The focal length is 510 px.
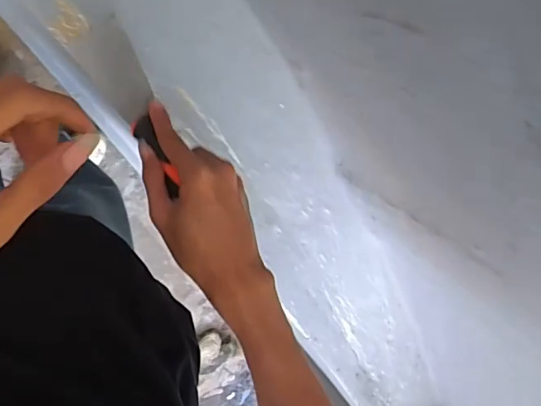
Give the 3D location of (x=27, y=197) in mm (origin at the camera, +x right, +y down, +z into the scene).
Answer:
(-111, -2, 214)

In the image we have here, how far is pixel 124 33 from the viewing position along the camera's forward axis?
1.379 ft

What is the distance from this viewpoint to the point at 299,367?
0.41 metres

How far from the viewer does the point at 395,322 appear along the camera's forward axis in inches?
32.06

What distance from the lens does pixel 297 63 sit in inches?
18.07

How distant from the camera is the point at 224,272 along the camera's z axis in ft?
1.26

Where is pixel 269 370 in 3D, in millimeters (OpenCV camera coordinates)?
(7, 131, 396)

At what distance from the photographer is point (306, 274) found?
679 millimetres

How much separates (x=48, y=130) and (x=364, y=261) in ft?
1.79

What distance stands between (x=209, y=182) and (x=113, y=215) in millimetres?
420

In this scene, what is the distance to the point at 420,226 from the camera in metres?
0.48

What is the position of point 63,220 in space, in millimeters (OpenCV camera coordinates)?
(-181, 17, 423)

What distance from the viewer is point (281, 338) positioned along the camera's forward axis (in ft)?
1.31

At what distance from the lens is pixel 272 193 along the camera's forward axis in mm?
589
